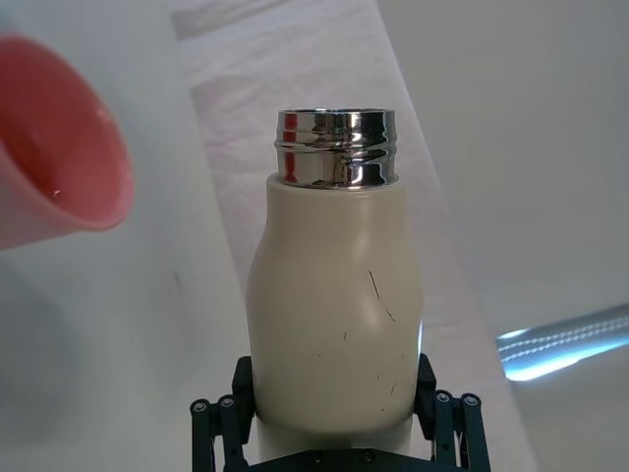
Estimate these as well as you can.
In the actual world, point (531, 161) is how far from the thermos at (334, 306), in mm? A rough figure will do. Don't use digits. seven hundred eighty-three millimetres
Find the distance between point (594, 107) and the camera. Answer in mm. A rough figure will do. Don't use digits. seven hundred thirty-four millimetres
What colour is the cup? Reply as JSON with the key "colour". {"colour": "pink"}
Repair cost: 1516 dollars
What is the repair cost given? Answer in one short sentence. The repair cost is 1516 dollars.
Depth comparison between point (531, 161) and point (157, 157): which is farther? point (531, 161)
Seen from the camera, which is farther off, point (168, 400) or the thermos at (334, 306)? point (168, 400)
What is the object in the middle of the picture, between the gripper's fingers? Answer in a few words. An open bottle
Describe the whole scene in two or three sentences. A black gripper holds a cream bottle with a shiny metal neck and no lid. A pink cup is partly in view on the left, and a pale cloth lies on the white surface behind the bottle. On the right there is a shiny, bright strip-like object.
